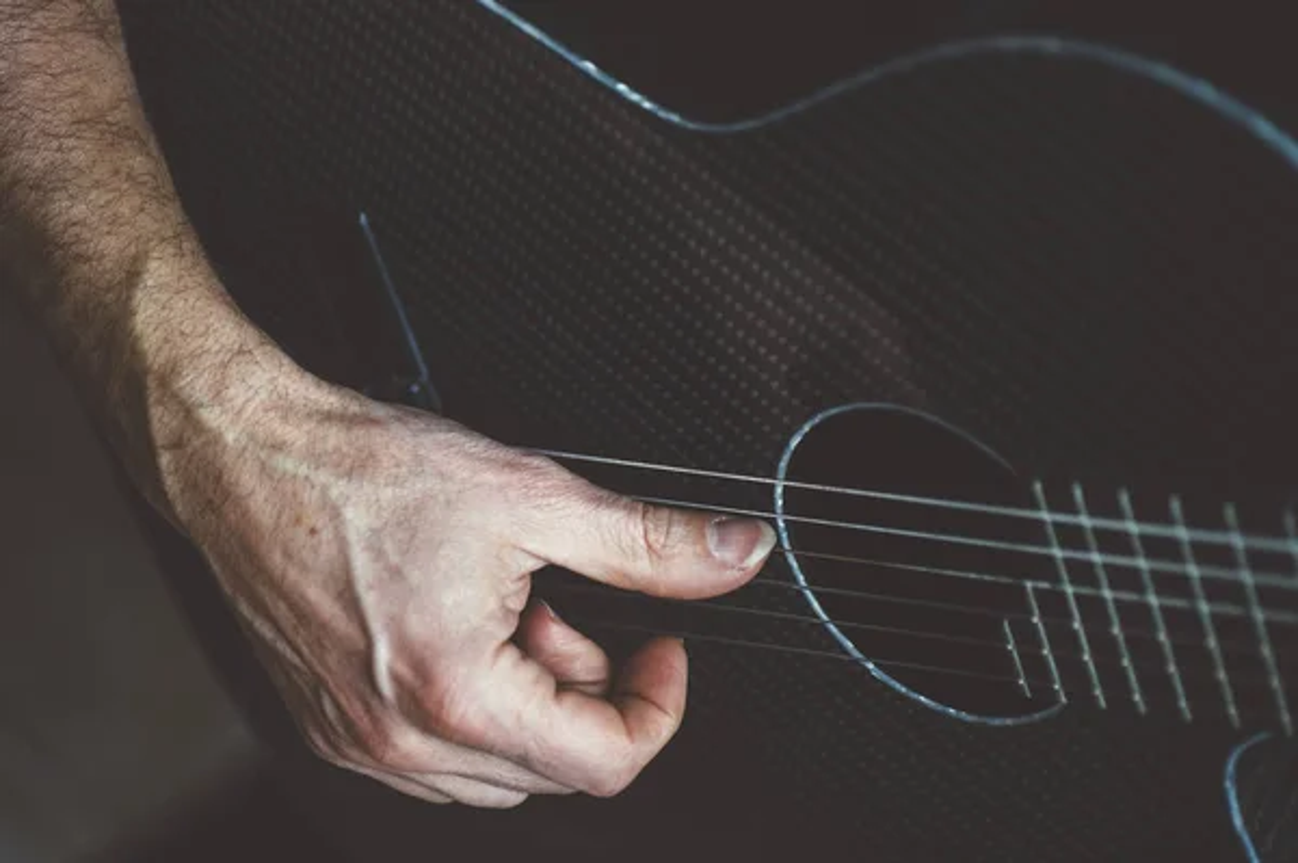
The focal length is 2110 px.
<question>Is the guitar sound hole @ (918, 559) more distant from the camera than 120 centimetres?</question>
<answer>Nope</answer>
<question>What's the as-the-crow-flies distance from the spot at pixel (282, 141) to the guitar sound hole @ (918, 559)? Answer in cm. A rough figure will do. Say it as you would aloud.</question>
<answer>Twenty-three centimetres</answer>
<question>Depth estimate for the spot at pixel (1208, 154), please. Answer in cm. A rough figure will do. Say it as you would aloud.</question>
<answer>Forty-eight centimetres</answer>
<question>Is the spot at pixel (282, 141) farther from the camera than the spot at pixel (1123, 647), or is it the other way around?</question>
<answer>The spot at pixel (282, 141)</answer>
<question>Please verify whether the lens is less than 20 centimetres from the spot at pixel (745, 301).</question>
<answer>Nope</answer>
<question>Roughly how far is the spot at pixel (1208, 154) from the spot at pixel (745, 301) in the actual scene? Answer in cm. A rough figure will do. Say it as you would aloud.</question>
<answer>Fourteen centimetres</answer>
